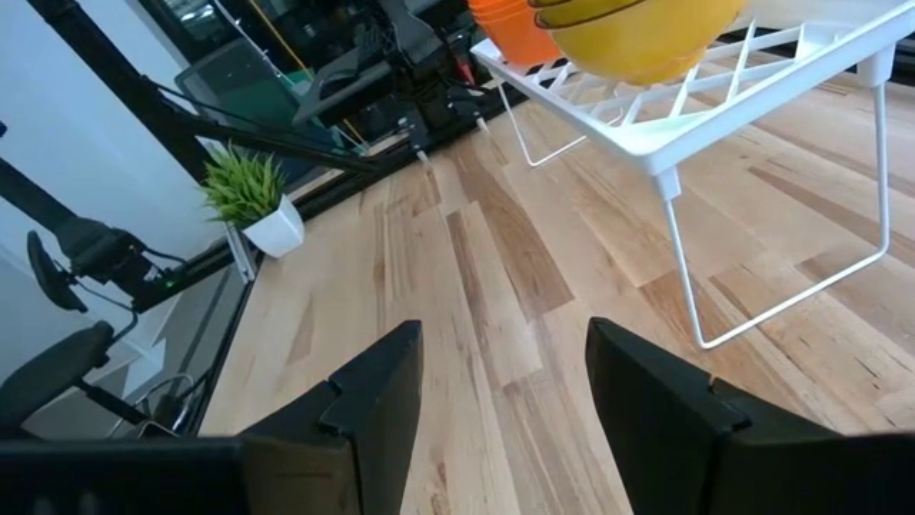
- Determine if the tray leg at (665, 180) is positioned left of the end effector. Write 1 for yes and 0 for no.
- 0
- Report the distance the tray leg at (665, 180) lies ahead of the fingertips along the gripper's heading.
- Roughly 11.7 centimetres.
